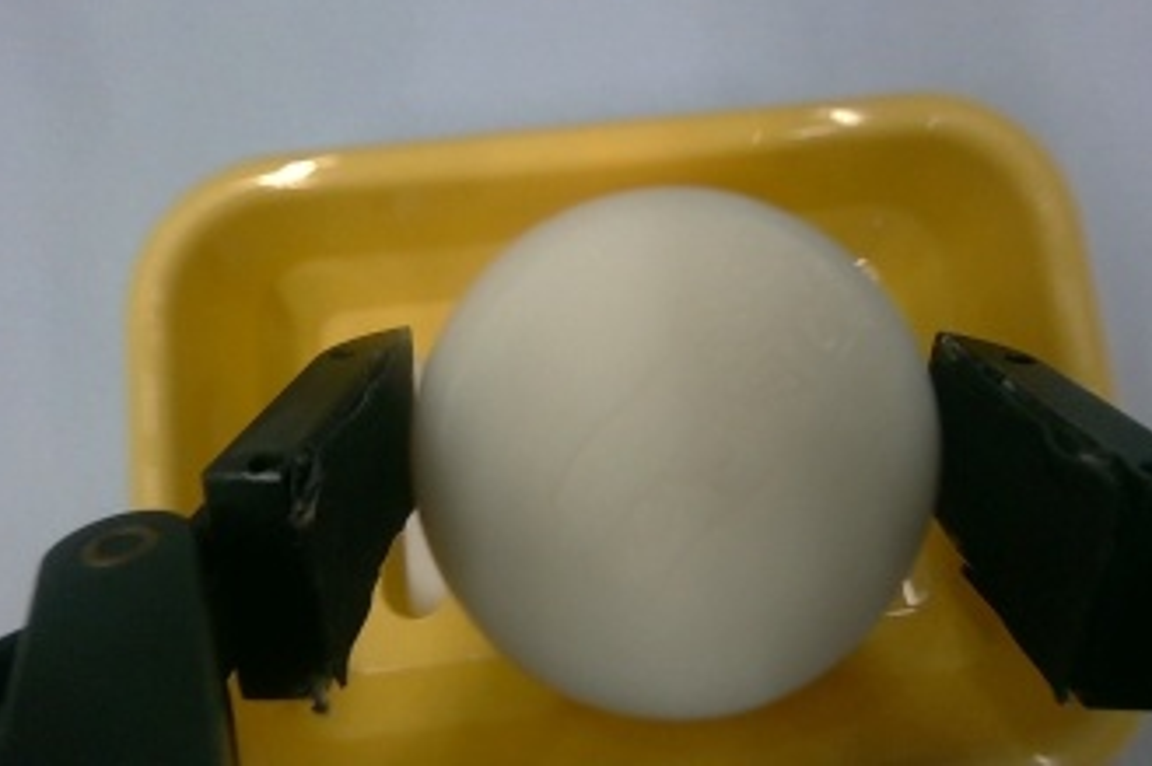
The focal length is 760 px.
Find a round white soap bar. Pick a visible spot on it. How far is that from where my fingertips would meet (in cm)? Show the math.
Where the fingertips would meet: at (650, 390), depth ≈ 11.2 cm
Round white soap bar: at (677, 417), depth ≈ 8.7 cm
Ahead = object depth - fingertip depth = 8.7 - 11.2 = -2.5 cm
Right of the fingertips ≈ 0.1 cm
Down from the fingertips ≈ 0.2 cm
Straight-line distance = √(ahead² + right² + down²) = √((-2.5)² + 0.1² + 0.2²) = 2.5 cm
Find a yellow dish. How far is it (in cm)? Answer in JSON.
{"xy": [320, 250], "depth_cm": 11.7}
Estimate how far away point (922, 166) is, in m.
0.110
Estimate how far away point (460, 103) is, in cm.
14.4
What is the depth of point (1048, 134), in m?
0.143
